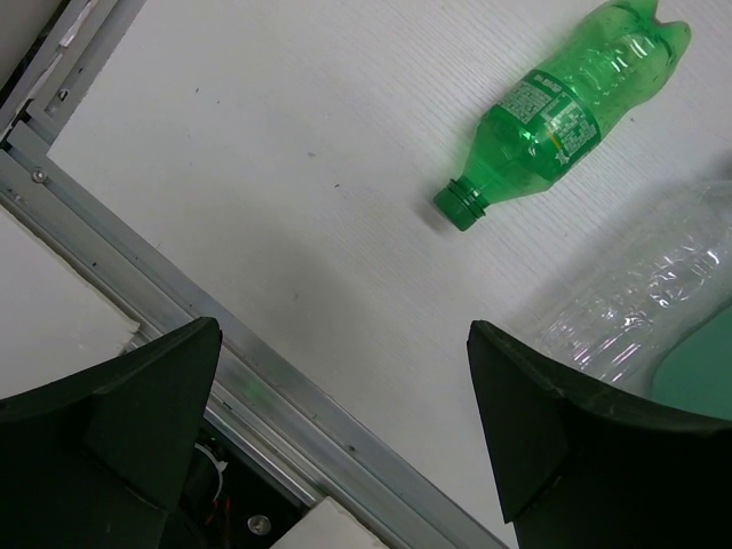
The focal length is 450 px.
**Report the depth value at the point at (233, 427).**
37.9 cm

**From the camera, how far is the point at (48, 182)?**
35.9 cm

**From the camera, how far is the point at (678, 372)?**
31.1 cm

